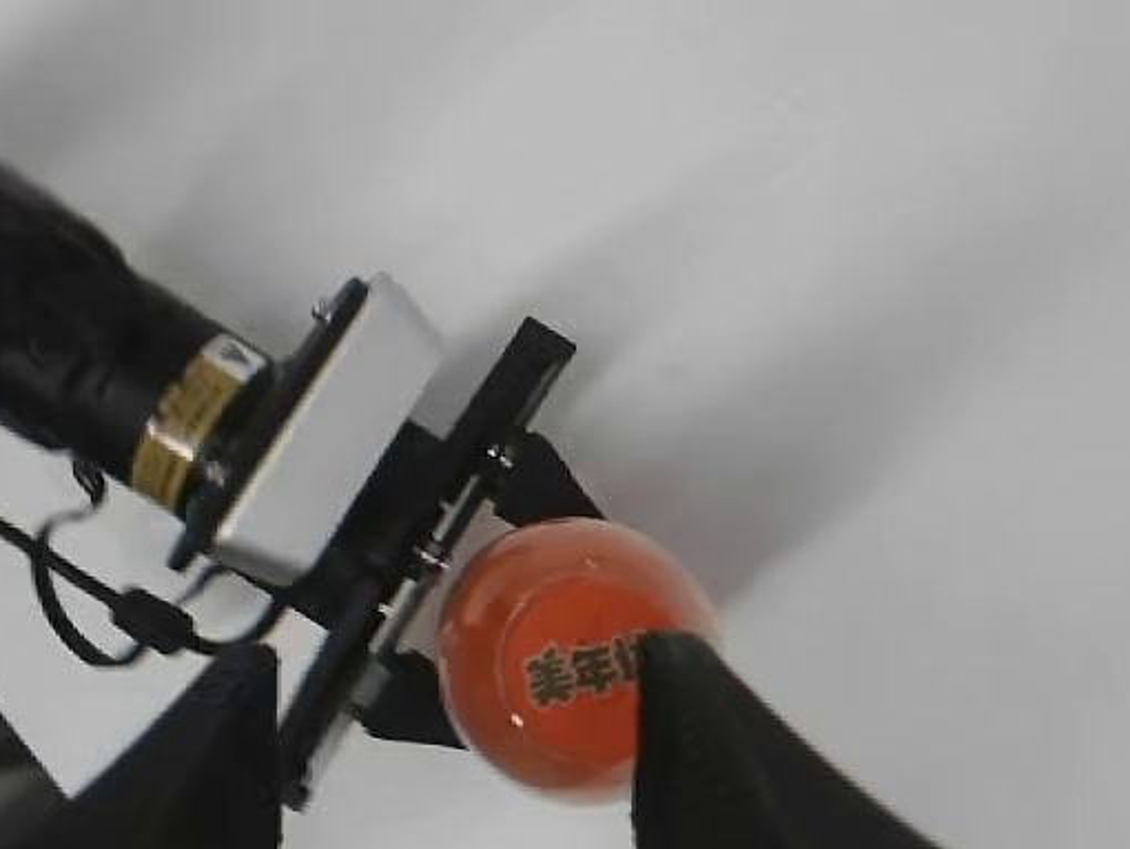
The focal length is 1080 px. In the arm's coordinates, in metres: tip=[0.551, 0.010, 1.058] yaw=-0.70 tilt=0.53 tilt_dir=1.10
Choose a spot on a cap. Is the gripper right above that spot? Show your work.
Cap: at (563, 661)
Spot straight below the gripper: (502, 677)
Error right in the image ≈ 0.009 m
Error up in the image ≈ 0.003 m
Image right, in the arm's axes = (cos(yaw), sin(yaw)) = (cos(-0.70), sin(-0.70)) = (0.765, -0.644)
Image up, in the arm's axes = (-sin(yaw), cos(yaw)) = (0.644, 0.765)
Move = error right * image right + error up * image up = 0.009 * (0.765, -0.644) + 0.003 * (0.644, 0.765) = (0.009, -0.004) m
Target = tip + move = (0.551, 0.010) + (0.009, -0.004) = (0.560, 0.006) m
Distance to move = sqrt(0.009^2 + (-0.004)^2) = 0.010 m
Lined up (within 0.02 m)? 0.010 < 0.02, so yes
